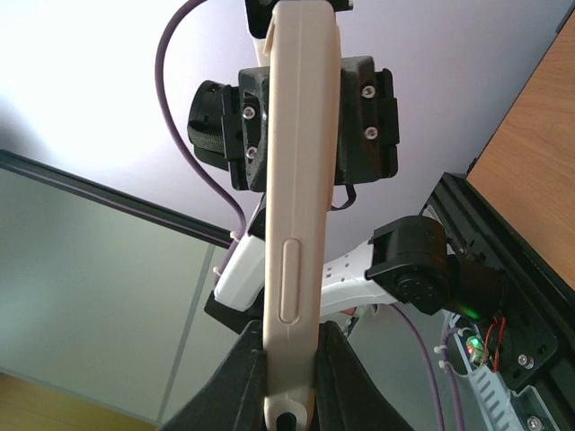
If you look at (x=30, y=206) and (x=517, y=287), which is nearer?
(x=517, y=287)

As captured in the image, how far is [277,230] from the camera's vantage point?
0.070m

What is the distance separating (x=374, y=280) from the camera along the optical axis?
0.372 metres

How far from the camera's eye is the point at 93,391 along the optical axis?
1.264m

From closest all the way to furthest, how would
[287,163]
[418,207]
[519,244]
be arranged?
[287,163] → [519,244] → [418,207]

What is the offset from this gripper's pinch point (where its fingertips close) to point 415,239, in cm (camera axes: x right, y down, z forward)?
(13.0, -0.6, 26.3)

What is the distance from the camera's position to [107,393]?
1261mm

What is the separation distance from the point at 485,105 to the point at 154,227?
2.508 feet

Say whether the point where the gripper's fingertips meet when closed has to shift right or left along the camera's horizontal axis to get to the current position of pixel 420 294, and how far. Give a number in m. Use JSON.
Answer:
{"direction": "right", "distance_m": 0.134}

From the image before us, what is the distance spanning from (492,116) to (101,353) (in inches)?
50.59

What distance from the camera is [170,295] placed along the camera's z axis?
99.5 cm

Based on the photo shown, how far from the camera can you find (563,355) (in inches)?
11.54

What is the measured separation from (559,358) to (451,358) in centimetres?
15.4

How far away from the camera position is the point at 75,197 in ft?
2.843

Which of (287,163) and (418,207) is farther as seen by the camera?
(418,207)

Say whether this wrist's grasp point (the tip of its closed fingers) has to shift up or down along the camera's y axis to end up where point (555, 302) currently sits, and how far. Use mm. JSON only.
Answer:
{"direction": "down", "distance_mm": 50}

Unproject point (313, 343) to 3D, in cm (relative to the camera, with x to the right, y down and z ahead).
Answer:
(0.6, 2.8, 7.5)

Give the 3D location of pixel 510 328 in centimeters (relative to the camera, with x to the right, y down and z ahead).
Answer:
(22.5, 11.5, 34.9)

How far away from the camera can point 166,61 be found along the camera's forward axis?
0.603m

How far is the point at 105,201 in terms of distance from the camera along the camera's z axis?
0.723 m

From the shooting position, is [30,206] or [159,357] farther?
[159,357]

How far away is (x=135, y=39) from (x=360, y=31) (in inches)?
14.86

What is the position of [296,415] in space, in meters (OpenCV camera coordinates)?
(0.002, 0.045, 0.079)

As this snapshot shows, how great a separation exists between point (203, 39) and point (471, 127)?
48.0cm

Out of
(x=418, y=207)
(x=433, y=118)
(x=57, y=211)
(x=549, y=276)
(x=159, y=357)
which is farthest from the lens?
(x=159, y=357)

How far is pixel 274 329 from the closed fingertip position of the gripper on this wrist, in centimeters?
2.3

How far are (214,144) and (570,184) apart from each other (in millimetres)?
356
